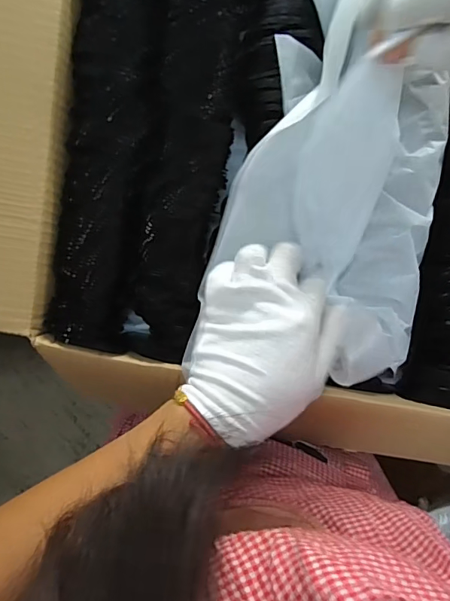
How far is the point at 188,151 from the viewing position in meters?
0.34

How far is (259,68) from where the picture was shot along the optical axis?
0.34 metres

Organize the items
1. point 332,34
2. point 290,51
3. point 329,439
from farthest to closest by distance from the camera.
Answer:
point 329,439
point 290,51
point 332,34

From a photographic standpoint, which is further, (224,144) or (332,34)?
(224,144)

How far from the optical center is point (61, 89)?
0.33 m

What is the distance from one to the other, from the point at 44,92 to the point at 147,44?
0.261 ft

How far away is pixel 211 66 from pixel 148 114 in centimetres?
5.5

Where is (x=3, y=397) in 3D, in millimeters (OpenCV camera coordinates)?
(-642, 289, 1288)

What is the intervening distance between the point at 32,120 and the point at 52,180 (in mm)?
40

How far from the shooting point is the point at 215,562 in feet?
0.68

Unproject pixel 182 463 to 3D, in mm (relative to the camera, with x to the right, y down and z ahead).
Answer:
(-22, 85, 224)

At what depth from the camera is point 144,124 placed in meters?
0.33

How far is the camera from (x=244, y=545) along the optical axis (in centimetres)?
21.2

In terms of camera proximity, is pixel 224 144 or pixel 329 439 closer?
pixel 224 144

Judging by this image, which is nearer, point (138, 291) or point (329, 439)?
point (138, 291)

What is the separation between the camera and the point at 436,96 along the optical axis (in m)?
0.31

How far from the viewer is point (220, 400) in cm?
26.3

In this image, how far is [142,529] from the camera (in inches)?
7.81

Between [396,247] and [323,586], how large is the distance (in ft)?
0.74

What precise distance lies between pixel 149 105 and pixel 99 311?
0.15 m

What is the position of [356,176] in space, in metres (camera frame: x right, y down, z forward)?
(0.087, -0.080, 0.305)

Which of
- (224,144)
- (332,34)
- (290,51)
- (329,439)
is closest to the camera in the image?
(332,34)

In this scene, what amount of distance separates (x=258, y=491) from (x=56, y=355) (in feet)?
0.60
